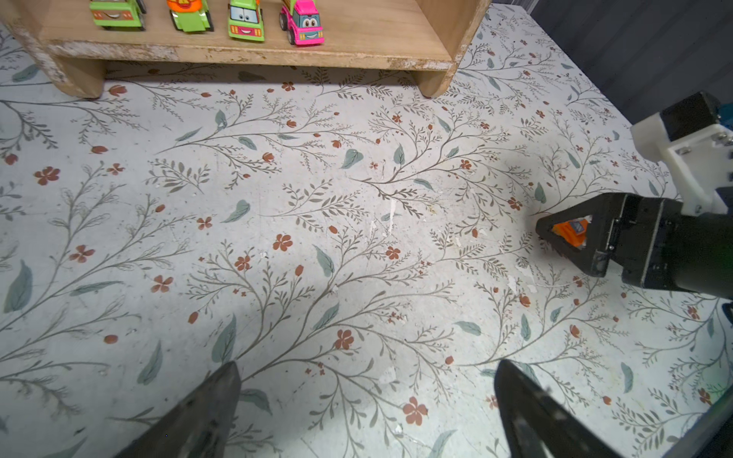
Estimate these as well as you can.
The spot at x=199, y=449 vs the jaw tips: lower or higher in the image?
Lower
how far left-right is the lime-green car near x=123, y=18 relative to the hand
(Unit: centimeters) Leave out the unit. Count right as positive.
-18.8
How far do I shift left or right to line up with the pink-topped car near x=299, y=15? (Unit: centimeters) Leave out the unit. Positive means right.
-5.8
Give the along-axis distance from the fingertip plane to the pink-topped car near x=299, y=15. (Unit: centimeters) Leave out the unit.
23.0
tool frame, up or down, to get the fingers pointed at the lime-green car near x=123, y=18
up
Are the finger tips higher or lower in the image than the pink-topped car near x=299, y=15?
Lower
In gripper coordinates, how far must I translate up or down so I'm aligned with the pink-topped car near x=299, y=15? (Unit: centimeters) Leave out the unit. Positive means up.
14.5
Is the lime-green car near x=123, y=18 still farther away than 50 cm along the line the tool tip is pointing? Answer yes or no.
No
